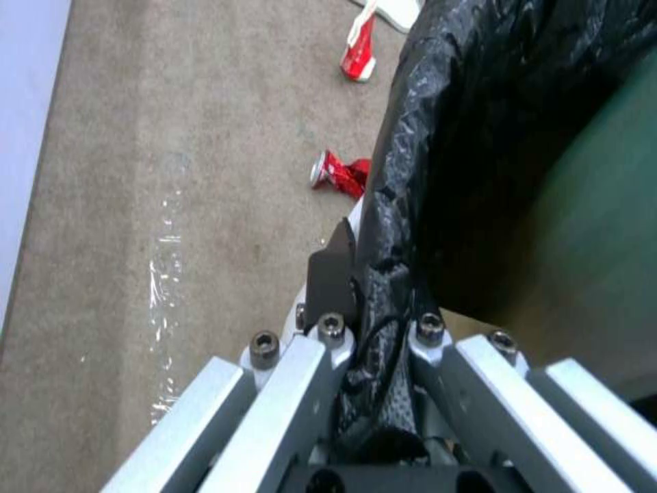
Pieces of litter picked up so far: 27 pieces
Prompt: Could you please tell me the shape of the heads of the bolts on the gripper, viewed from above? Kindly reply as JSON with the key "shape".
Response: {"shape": "round"}

Prompt: Say how far the point at (272, 184) is from the red wrapper seen at (338, 172). Reply in plain English.
Response: The direct distance between the point at (272, 184) and the red wrapper seen at (338, 172) works out to 4.8 inches.

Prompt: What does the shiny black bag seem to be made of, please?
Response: The shiny black bag seems to be made of thin plastic.

Prompt: If you measured from the camera, how much farther would the point at (272, 184) be than the point at (86, 303)? Reply in plain English.
Response: Relative to the camera, the point at (272, 184) is deeper than the point at (86, 303) by 5.4 inches.

Prompt: Tell which is farther away: the red wrapper seen at (338, 172) or the point at (181, 365). Reply in plain English.
Response: When the red wrapper seen at (338, 172) and the point at (181, 365) are compared by camera distance, the farther is the red wrapper seen at (338, 172).

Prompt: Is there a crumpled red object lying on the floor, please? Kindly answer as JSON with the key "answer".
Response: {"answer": "yes"}

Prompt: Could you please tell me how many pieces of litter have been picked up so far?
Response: So far, 27 pieces of litter have been picked up.

